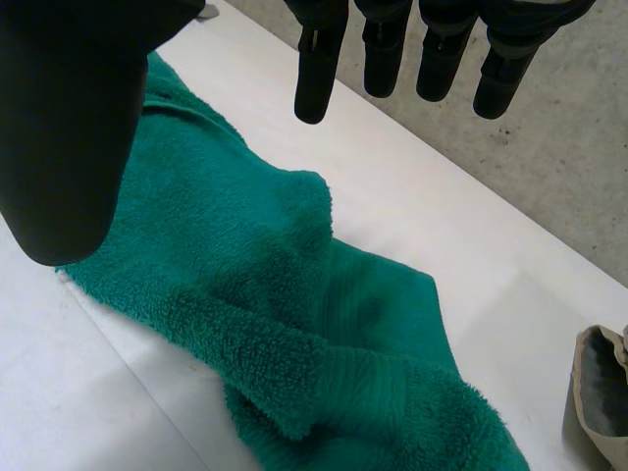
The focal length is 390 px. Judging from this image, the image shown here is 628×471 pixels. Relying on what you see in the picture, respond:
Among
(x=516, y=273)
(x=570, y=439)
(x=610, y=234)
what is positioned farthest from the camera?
(x=610, y=234)

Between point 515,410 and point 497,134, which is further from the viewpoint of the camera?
point 497,134

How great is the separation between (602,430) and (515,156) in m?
0.39

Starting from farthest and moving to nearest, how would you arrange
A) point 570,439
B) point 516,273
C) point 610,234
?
point 610,234 → point 516,273 → point 570,439

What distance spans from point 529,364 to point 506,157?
34.3cm

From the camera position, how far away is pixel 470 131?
0.57 metres

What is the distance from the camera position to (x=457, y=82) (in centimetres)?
55.5

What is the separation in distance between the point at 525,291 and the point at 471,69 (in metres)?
0.33

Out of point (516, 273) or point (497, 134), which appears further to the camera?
point (497, 134)

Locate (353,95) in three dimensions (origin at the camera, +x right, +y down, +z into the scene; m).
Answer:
(0.071, -0.225, 0.636)

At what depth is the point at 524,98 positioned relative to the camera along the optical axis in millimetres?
515

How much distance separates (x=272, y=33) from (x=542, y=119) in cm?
48.2

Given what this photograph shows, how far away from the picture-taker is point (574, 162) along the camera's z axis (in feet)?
1.65

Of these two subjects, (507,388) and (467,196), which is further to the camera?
(467,196)

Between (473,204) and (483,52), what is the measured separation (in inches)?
8.36

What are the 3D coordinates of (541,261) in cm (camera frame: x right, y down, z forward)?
(27.6, 3.5, 45.9)

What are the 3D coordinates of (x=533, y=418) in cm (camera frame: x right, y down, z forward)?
(15.0, 12.6, 25.8)

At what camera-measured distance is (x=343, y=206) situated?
0.38 metres

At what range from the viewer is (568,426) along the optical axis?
26.3 cm

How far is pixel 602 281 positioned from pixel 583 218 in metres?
0.09

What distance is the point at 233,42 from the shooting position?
59.7cm

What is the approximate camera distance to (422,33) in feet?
1.86

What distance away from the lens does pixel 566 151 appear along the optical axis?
50.5cm
